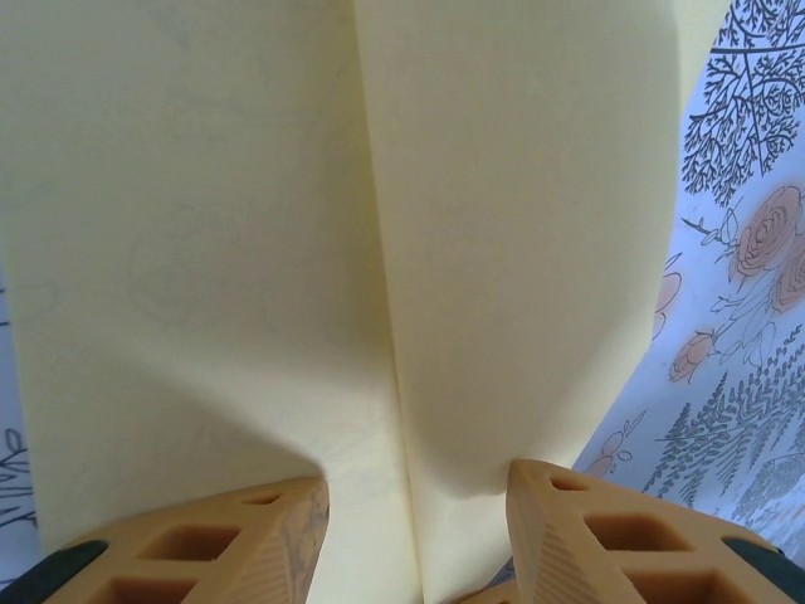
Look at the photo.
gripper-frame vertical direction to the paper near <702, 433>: down
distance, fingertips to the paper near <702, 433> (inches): 6
